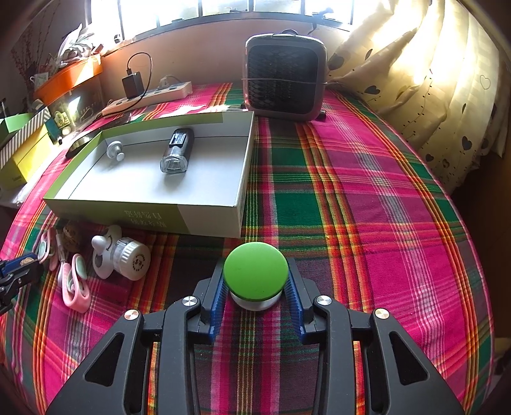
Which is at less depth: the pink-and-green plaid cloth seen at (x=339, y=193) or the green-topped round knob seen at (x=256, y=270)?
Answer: green-topped round knob
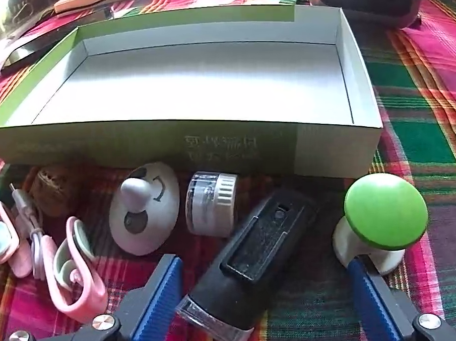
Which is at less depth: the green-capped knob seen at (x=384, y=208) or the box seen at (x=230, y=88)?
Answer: green-capped knob
